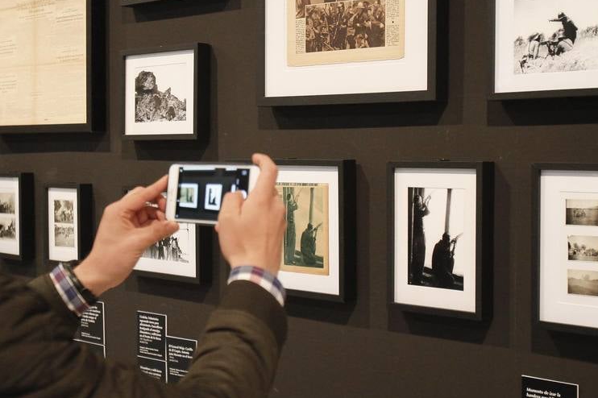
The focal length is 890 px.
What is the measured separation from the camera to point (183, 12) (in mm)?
2447

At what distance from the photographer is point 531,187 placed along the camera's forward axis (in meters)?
1.81

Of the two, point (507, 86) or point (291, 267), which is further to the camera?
point (291, 267)

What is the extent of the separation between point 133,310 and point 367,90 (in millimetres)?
1056

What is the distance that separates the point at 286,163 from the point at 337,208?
0.61ft

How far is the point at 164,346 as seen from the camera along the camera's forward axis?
255 cm

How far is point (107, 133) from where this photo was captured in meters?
2.64

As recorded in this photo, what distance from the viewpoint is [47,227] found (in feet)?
9.15

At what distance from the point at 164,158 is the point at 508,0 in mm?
1092

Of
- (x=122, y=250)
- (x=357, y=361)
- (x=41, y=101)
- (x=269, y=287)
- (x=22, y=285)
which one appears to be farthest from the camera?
(x=41, y=101)

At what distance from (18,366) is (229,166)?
2.68 feet

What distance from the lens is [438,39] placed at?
1902 millimetres

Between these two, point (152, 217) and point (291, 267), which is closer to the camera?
point (152, 217)

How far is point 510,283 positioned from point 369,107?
1.69 ft

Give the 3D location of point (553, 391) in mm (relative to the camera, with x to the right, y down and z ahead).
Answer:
(511, 388, 1826)

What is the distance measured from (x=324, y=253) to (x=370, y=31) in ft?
1.74

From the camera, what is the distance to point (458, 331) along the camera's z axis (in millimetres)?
1957

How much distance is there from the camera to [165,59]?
2441 millimetres

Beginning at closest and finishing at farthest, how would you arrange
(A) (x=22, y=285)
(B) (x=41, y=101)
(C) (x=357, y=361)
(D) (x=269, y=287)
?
(A) (x=22, y=285)
(D) (x=269, y=287)
(C) (x=357, y=361)
(B) (x=41, y=101)

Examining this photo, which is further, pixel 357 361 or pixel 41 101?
pixel 41 101

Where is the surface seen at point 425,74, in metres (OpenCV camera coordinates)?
(0.27, -0.27, 1.93)

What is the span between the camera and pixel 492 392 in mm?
1914

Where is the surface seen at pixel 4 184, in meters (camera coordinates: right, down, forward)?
(-0.97, -0.05, 2.87)
